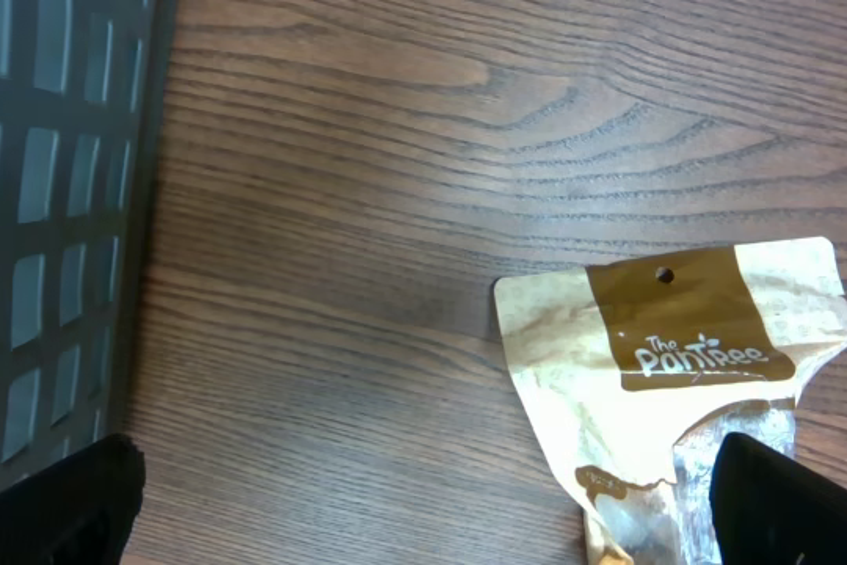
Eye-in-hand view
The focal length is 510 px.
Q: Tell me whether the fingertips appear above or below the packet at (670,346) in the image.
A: In the image, the fingertips are below the packet at (670,346).
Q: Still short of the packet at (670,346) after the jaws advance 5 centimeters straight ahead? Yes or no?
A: yes
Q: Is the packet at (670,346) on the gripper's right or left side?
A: The answer is right.
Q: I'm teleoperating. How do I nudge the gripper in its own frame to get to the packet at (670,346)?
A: Move 10.8 centimeters to the right, 4.5 centimeters down and 11.0 centimeters forward.
